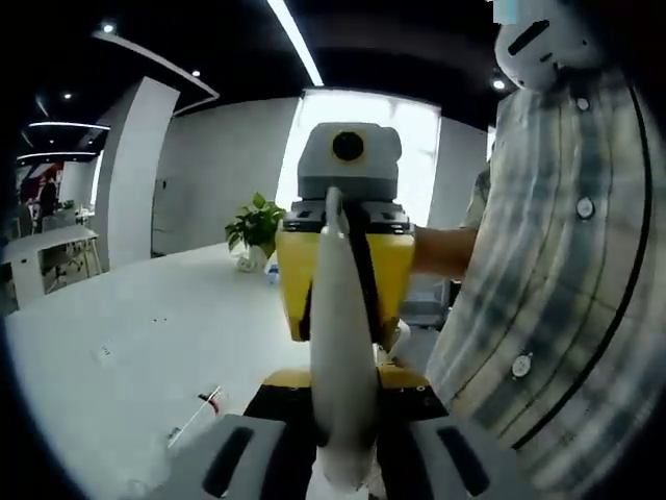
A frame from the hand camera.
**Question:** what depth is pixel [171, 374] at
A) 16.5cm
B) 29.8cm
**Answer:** B

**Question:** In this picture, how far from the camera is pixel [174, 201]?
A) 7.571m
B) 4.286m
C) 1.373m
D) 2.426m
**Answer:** D

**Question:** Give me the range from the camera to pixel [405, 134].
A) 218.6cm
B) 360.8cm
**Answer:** A

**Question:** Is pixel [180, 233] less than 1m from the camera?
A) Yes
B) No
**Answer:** B

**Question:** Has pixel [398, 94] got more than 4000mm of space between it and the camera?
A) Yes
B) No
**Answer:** B

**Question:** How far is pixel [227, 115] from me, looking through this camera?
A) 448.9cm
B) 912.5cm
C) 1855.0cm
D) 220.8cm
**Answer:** D

